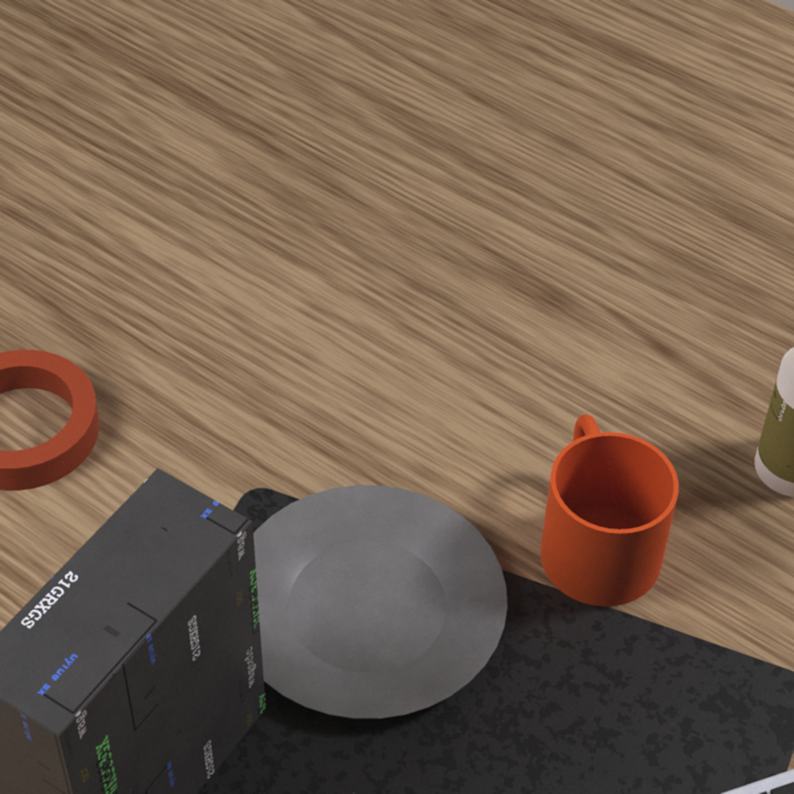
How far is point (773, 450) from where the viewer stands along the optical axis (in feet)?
3.94

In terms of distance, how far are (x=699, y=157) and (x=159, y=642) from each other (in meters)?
0.71

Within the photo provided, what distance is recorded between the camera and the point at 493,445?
4.089 ft

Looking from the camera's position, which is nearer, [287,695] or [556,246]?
[287,695]

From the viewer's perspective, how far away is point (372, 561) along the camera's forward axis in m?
1.18

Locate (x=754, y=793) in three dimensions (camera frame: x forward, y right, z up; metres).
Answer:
(1.060, 0.211, -0.234)

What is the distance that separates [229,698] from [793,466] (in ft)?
1.36

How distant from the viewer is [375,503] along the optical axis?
47.07 inches

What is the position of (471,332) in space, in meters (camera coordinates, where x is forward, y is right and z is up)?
(1.315, 0.054, 0.047)

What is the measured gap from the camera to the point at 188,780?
3.432ft

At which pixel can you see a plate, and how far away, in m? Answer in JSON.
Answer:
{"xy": [375, 601], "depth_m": 1.155}

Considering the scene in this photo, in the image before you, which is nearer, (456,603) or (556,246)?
(456,603)

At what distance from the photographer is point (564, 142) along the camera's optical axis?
1.45 meters

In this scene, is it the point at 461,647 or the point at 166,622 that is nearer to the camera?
the point at 166,622

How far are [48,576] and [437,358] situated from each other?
1.055ft

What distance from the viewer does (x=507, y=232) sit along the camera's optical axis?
1.38m

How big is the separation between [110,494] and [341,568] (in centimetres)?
16.9

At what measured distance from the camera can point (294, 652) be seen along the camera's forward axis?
112.4cm
